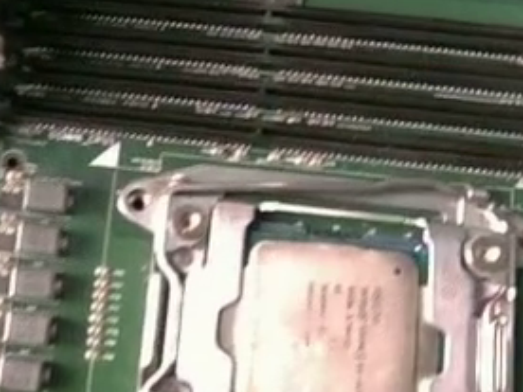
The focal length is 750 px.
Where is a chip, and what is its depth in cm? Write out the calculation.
Location: (328, 313)
Endpoints: (233, 337), (415, 346)
Size in the image = sqrt((415 - 233)^2 + (346 - 337)^2) = 182 px
True size ≈ 4.0 cm
Distance = focal length * true size / size in the image = 750 * 4.0 / 182 = 16.5 cm
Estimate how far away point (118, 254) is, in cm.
18.1
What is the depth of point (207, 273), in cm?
17.2
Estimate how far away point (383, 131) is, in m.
0.183
